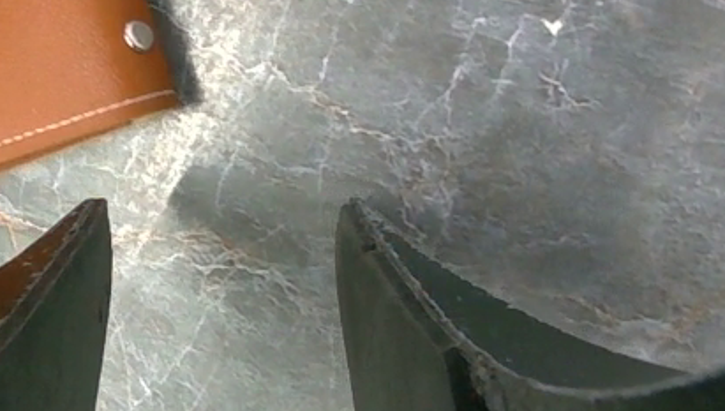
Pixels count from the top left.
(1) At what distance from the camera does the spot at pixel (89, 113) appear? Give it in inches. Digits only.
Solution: 5.8
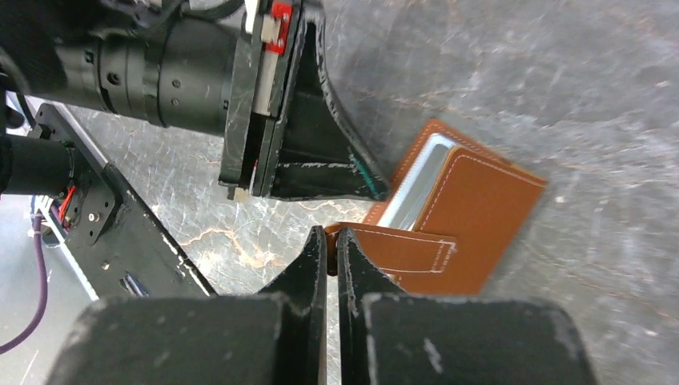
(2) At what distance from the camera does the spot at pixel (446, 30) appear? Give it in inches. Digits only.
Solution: 9.0
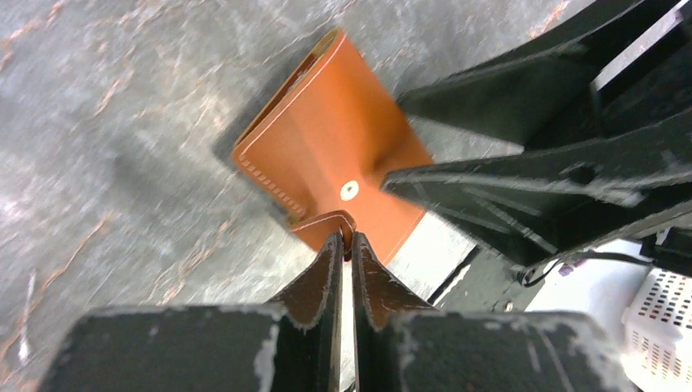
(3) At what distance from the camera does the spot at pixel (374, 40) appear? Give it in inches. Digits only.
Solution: 7.0
